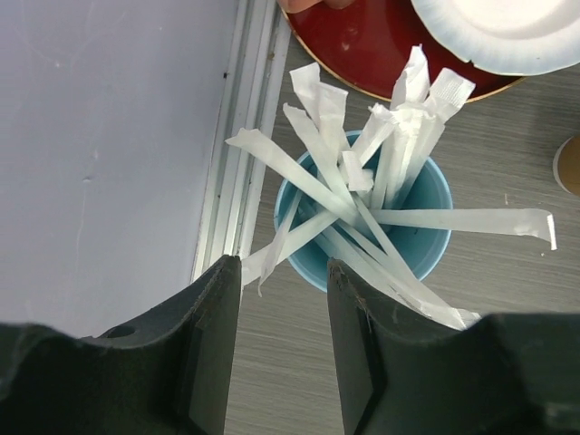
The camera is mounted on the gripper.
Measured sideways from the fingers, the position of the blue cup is 0.09 metres to the right.
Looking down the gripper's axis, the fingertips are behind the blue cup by 0.05 metres.
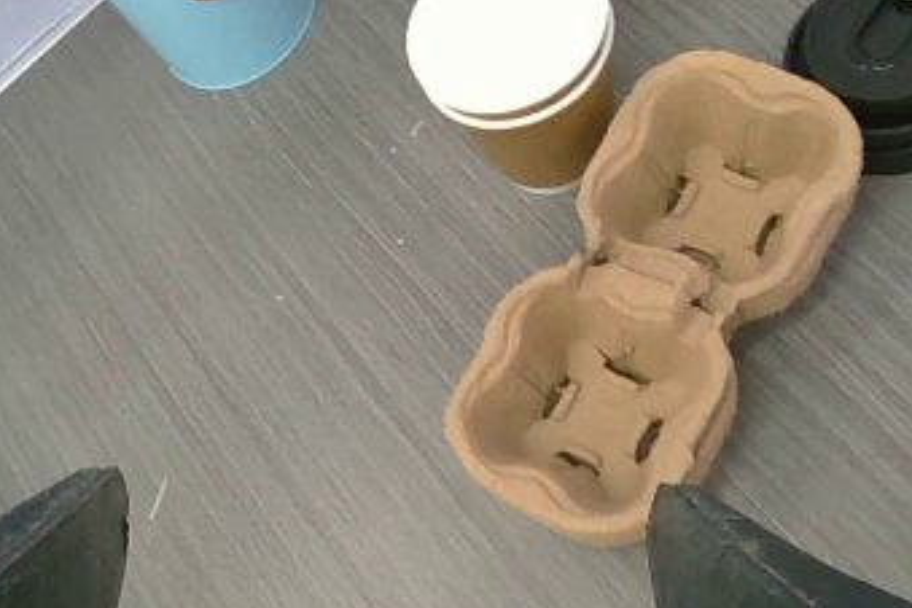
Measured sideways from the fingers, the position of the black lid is 0.22 metres to the right.
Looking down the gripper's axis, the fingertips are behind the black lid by 0.32 metres.
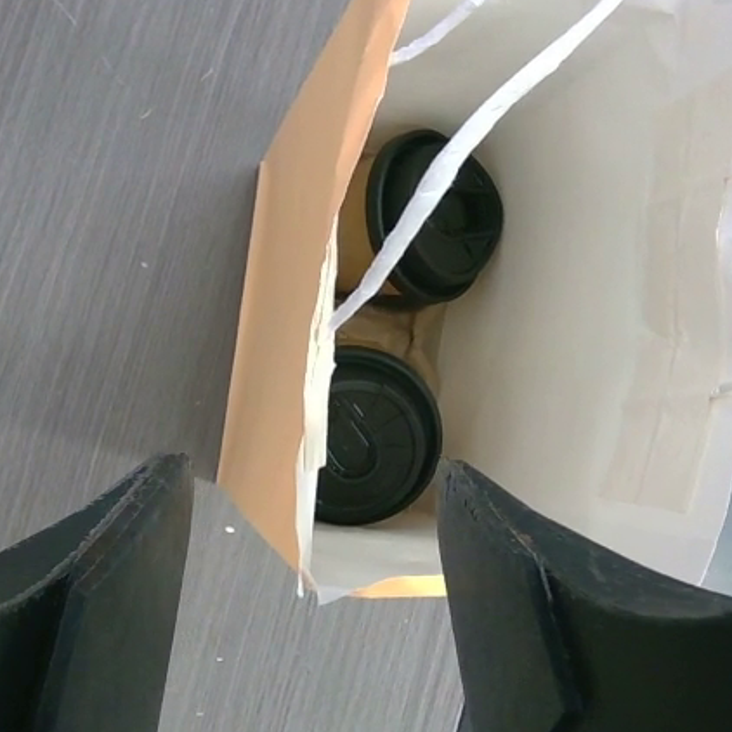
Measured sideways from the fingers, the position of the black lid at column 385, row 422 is 0.03 metres to the right.
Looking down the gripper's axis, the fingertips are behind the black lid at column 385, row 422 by 0.10 metres.
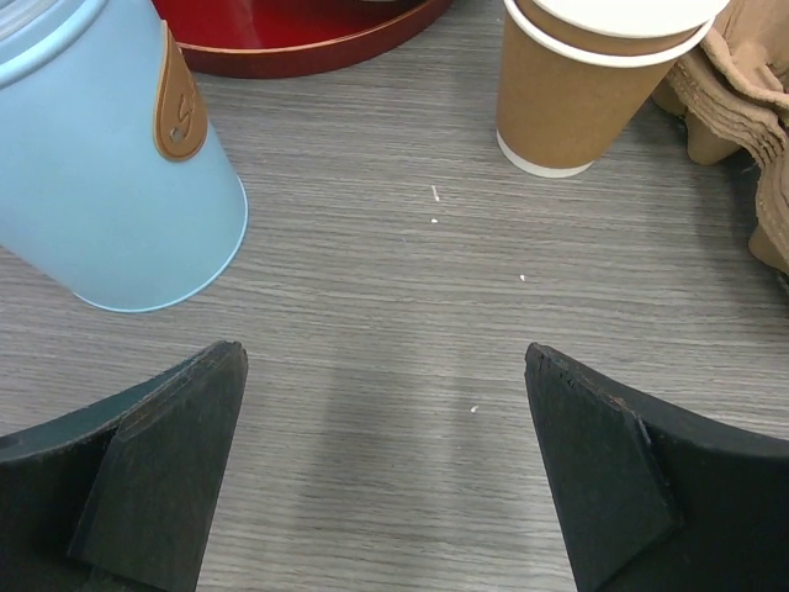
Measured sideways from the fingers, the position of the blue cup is 0.10 metres to the left.
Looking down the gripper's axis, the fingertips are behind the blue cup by 0.06 metres.
